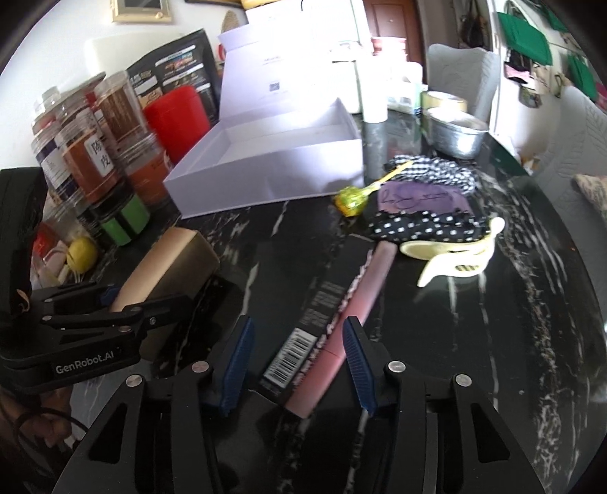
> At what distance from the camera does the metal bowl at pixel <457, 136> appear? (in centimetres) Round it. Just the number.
21
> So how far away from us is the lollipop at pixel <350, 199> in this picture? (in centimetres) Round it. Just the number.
19
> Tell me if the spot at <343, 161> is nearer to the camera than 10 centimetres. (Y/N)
N
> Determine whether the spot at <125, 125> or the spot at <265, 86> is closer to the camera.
spot at <125, 125>
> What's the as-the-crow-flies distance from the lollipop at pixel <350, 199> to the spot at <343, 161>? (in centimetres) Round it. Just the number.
4
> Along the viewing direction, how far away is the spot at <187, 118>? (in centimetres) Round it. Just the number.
29
